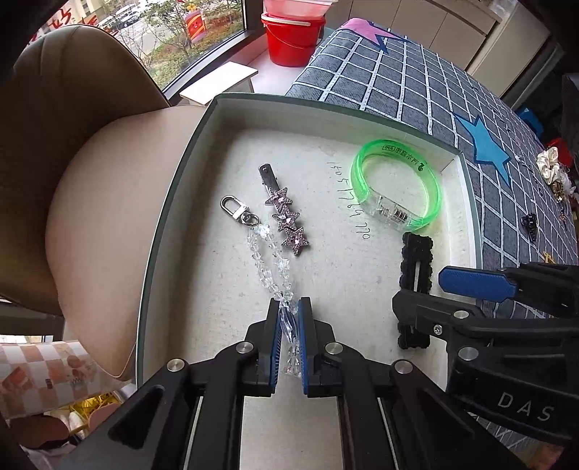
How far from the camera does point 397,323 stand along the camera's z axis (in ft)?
0.44

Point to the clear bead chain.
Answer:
[270, 264]

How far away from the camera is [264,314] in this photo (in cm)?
13.3

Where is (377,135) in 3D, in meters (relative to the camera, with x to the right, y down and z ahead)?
(0.069, -0.090, 0.154)

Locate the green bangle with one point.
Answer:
(396, 186)

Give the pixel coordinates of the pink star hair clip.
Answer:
(286, 217)

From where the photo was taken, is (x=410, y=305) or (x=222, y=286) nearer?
(x=410, y=305)

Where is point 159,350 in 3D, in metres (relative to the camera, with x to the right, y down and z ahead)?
(-0.083, 0.065, 0.112)

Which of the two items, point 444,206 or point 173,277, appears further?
point 444,206

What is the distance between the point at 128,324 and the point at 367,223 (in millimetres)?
316

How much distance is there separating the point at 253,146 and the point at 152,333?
0.493 ft

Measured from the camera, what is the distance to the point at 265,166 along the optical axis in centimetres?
14.7

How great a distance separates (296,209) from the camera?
150 mm

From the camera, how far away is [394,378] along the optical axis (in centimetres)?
6.0

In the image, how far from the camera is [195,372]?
6.8 centimetres

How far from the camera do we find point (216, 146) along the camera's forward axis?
0.15 meters

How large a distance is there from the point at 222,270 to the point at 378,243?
0.11 m

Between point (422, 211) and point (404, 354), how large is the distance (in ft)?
0.37

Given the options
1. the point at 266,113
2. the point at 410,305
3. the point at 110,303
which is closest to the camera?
the point at 410,305

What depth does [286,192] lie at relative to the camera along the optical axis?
5.74 inches
